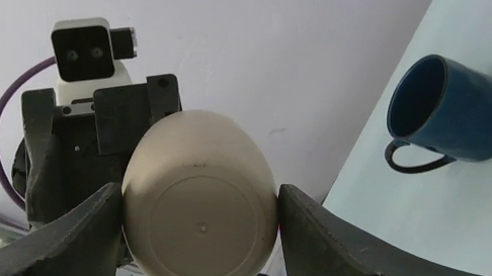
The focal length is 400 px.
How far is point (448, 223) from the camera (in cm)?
40.1
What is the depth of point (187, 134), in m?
0.149
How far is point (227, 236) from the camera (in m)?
0.136
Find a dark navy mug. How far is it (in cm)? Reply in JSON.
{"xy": [448, 109], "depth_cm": 34.5}
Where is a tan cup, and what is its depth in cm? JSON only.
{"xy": [198, 184], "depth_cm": 13.4}
